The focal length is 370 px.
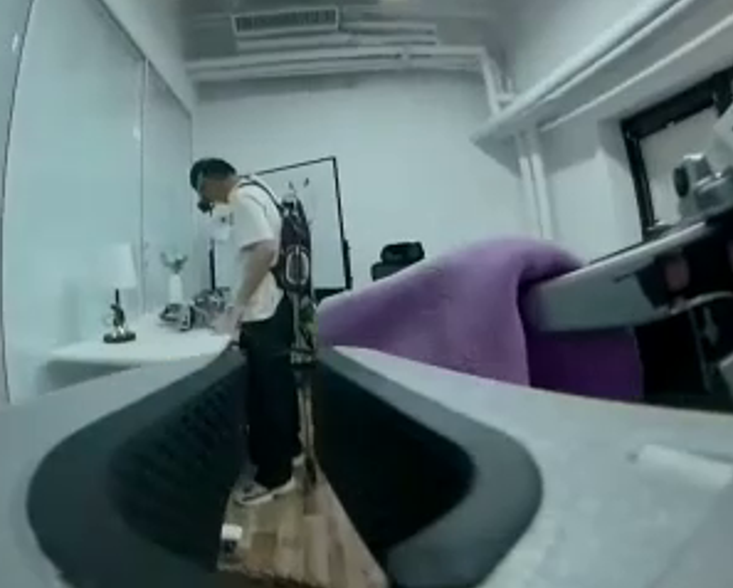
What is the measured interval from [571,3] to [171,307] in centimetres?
356.3

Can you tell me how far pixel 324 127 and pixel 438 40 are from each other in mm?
1394

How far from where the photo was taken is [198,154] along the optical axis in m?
3.02

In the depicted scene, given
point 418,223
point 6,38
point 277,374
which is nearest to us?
point 6,38

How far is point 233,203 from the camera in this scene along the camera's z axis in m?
1.54

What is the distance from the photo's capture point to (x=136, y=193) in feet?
6.02

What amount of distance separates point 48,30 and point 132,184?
99.7 cm

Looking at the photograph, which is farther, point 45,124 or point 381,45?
point 381,45

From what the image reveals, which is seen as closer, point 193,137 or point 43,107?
point 43,107

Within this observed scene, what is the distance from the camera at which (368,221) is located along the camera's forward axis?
345.1 centimetres

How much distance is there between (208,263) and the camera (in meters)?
3.04

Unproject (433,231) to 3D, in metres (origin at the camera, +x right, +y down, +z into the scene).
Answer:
(0.642, -0.579, 3.593)

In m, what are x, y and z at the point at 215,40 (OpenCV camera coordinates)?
(-1.330, -2.269, 2.662)

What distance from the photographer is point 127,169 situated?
169.0cm

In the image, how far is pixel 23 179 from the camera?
2.936ft

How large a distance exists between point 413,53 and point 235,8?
172.3cm

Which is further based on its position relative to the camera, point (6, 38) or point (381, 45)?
point (381, 45)

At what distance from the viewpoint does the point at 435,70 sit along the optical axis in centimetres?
343.9

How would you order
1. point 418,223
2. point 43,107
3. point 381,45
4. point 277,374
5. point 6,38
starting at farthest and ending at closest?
point 418,223 → point 381,45 → point 277,374 → point 43,107 → point 6,38

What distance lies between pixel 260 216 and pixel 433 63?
9.038 feet

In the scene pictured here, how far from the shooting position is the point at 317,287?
8.879 ft

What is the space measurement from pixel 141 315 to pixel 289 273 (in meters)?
0.89

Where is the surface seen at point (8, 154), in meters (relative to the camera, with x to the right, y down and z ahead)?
(-1.140, -0.370, 0.798)
